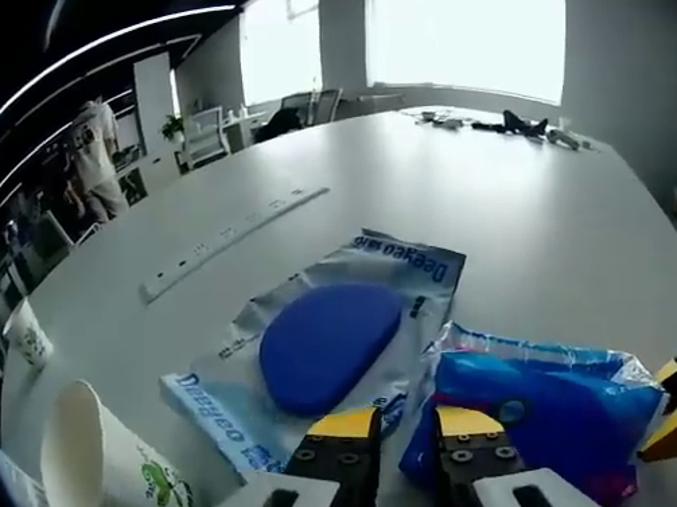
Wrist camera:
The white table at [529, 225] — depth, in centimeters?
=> 27.8 cm
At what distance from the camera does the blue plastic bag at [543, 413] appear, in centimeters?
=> 8.4 cm
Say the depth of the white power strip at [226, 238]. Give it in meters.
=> 0.340 m
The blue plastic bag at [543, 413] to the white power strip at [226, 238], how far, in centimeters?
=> 35.4 cm
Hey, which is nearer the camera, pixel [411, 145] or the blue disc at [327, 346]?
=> the blue disc at [327, 346]
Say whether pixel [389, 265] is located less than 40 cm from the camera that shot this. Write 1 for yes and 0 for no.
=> 1
